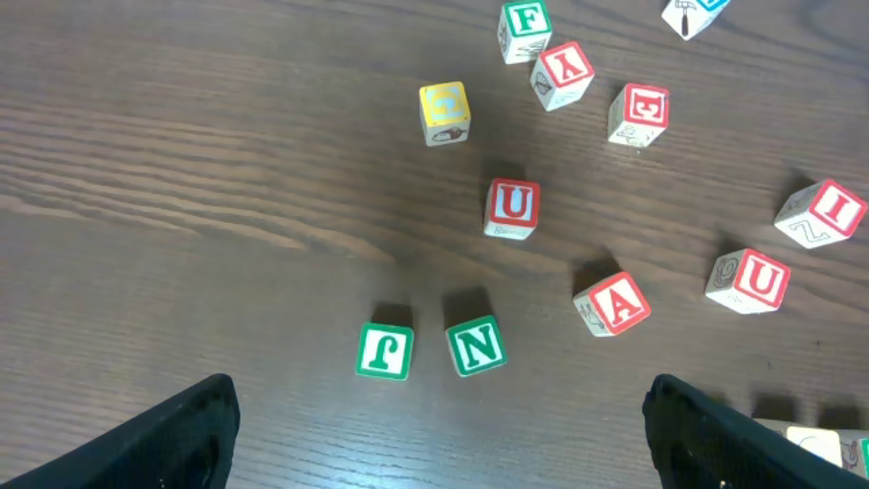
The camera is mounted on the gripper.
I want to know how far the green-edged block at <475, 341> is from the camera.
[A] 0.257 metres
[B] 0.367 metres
[A]
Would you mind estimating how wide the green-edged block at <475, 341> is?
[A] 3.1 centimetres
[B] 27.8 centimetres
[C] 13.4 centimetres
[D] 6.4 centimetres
[A]
